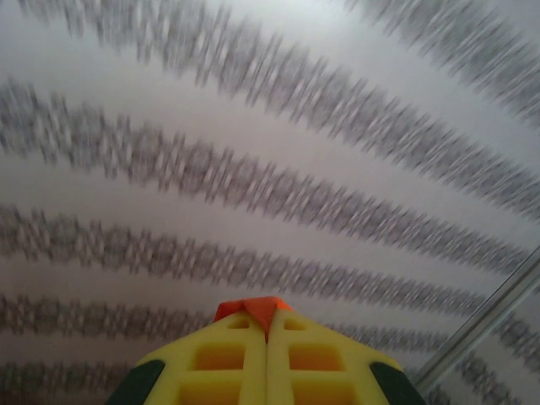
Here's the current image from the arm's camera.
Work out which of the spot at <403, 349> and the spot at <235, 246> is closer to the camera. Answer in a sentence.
Comparing the spot at <403, 349> with the spot at <235, 246>, the nearer to the camera is the spot at <235, 246>.

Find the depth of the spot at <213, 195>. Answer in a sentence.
The picture puts the spot at <213, 195> at a depth of 42.2 cm.

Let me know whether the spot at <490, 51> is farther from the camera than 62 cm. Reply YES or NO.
NO

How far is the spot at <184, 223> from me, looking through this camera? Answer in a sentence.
The spot at <184, 223> is at a depth of 43.2 cm.

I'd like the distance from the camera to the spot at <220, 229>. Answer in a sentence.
Measured from the camera, the spot at <220, 229> is 45.4 cm away.

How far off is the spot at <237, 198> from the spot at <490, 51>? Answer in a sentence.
Taking depth into account, the spot at <490, 51> and the spot at <237, 198> are 38.1 cm apart.

